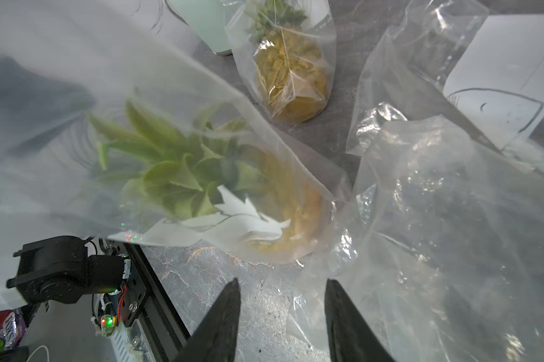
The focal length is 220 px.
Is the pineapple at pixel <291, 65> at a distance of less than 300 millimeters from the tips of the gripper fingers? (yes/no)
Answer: yes
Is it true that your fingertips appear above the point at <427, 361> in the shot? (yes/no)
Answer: Yes.
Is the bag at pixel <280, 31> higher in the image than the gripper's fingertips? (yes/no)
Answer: Yes.
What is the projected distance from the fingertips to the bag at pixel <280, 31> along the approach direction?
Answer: Approx. 24.2 centimeters.
